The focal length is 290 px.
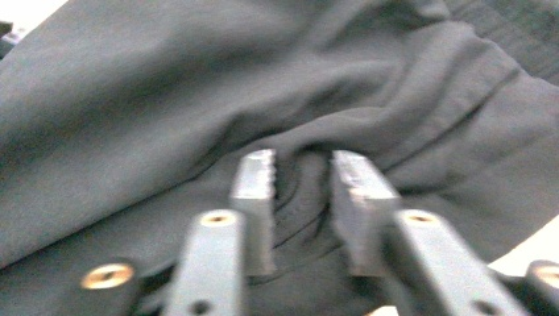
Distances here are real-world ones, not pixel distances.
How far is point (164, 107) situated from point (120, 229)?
49 mm

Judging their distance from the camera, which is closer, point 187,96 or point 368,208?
point 368,208

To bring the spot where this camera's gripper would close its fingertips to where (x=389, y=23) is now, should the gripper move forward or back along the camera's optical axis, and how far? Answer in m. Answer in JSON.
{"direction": "forward", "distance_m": 0.044}

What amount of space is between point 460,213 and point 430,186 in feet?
0.053

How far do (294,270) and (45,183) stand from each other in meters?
0.090

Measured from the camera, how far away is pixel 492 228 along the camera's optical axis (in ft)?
0.345

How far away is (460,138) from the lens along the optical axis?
113 millimetres

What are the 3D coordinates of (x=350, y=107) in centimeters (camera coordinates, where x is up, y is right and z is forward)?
(2.3, 3.2, 12.8)

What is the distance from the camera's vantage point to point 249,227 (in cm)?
7.4

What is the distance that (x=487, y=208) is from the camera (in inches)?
4.20

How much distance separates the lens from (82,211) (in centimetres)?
9.6

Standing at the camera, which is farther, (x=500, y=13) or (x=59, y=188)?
(x=500, y=13)

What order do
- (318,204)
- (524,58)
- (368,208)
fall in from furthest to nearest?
(524,58), (318,204), (368,208)

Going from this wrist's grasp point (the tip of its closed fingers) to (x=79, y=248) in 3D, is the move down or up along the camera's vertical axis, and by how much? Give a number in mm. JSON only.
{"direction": "down", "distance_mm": 24}

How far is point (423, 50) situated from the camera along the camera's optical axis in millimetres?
144

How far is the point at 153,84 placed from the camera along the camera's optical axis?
0.351ft

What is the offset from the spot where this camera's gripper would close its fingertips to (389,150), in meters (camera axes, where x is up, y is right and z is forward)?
(0.009, 0.035, 0.000)

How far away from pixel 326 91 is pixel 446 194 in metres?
0.063

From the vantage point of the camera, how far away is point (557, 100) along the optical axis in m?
0.120

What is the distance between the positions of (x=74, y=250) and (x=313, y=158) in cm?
8.9

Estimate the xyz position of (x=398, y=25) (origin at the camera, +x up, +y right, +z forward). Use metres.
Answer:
(0.074, 0.067, 0.158)

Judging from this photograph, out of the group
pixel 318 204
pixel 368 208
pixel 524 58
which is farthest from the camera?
pixel 524 58

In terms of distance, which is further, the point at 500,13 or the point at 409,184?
the point at 500,13

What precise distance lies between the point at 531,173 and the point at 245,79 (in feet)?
0.392

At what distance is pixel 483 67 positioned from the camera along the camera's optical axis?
0.136 m

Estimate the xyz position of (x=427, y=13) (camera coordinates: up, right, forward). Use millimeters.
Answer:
(79, 82, 156)

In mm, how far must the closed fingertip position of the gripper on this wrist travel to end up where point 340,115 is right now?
30
